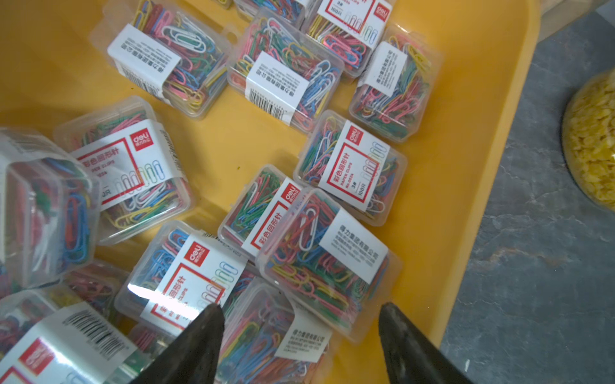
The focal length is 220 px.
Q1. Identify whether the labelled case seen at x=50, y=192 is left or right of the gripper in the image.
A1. My answer: left.

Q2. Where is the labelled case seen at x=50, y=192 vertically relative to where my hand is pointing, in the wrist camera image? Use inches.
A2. A correction of 1.8 inches up.

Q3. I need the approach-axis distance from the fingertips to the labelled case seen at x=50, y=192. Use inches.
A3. Approximately 0.8 inches.

